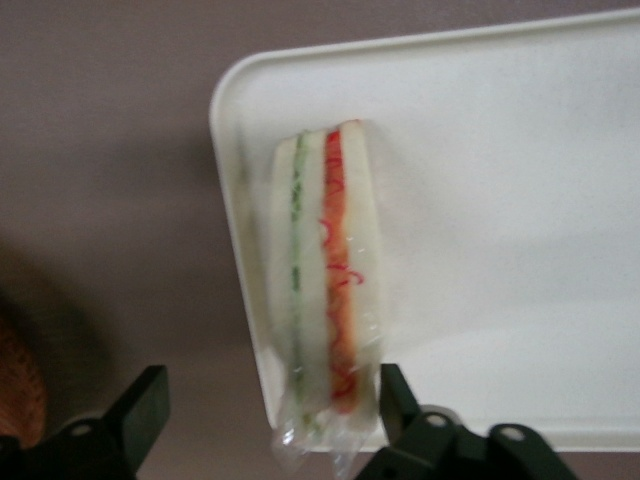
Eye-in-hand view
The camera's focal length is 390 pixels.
What is the true 3D distance from the sandwich at pixel (325,300) to point (56,373)?
(a) 257 mm
(b) 387 mm

a

What is the true 3D distance from point (60,157) to point (159,203)?
(a) 170 mm
(b) 105 mm
(c) 64 mm
(d) 39 mm

c

What is the true 3D distance from point (412,331) to point (286,321)?
(a) 261 mm
(b) 125 mm

b

